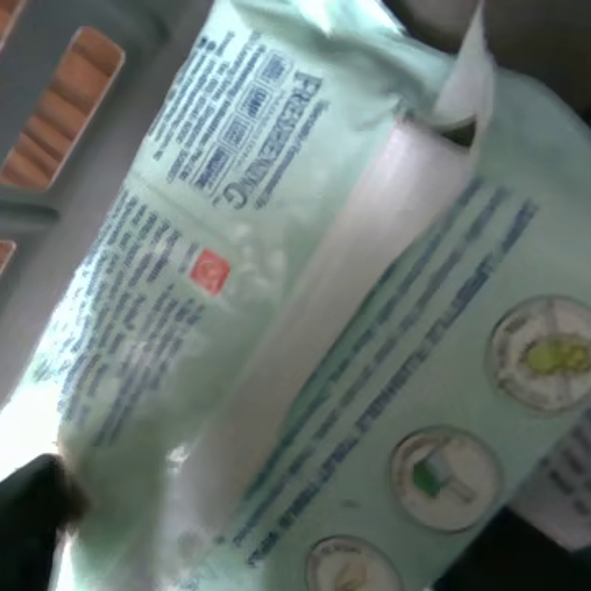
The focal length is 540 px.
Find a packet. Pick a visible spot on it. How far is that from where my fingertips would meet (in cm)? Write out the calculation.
Where the fingertips would meet: at (229, 485), depth ≈ 9.5 cm
Packet: at (274, 481), depth ≈ 7.2 cm
Forward = object depth - fingertip depth = 7.2 - 9.5 = -2.3 cm
Right of the fingertips ≈ 0.6 cm
Down from the fingertips ≈ -0.9 cm
Total distance = √(forward² + right² + down²) = √((-2.3)² + 0.6² + (-0.9)²) = 2.5 cm
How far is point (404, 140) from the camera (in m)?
0.066
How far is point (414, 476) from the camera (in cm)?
6.8
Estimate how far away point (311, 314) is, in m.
0.070
